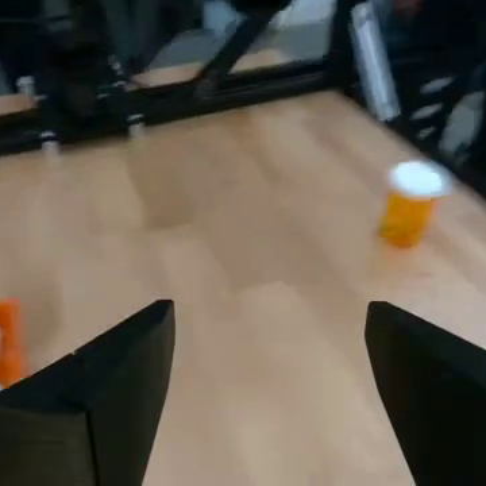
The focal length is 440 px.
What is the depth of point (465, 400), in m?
0.07
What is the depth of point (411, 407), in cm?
8.4
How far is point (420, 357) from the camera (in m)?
0.08
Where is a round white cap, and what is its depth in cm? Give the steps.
Position in the image: (417, 176)
Edges: (389, 179), (448, 179)
Span in pixels = 448 - 389 = 59 px
True span ≈ 4.9 cm
Depth = focal length · true span / span in pixels = 440 · 4.9 / 59 = 36.5 cm
